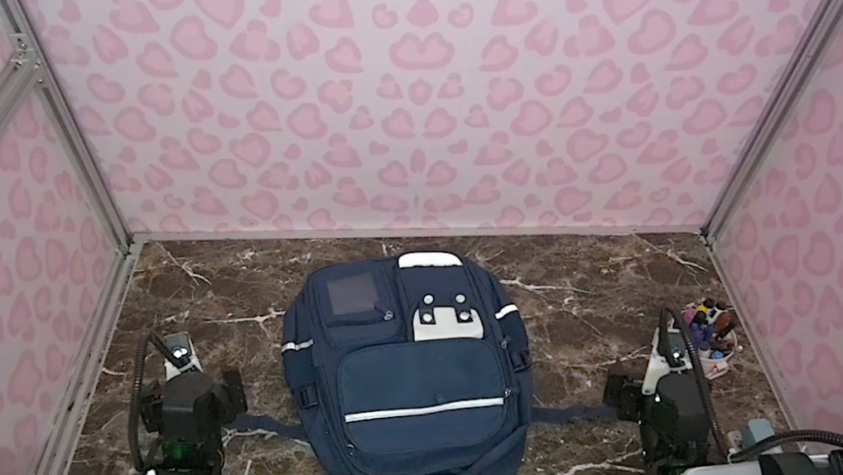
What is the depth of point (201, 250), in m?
1.217
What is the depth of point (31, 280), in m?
0.998
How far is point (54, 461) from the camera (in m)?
0.974
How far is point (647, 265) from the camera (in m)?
1.183
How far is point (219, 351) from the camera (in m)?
1.065
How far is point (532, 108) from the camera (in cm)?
106.5
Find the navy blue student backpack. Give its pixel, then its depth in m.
(410, 373), 0.909 m
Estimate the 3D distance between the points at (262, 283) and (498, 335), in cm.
45.4
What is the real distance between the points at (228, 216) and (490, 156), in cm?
52.8
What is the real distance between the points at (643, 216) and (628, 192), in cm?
8.2
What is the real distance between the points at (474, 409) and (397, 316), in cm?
19.0
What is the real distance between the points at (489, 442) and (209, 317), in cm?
54.4
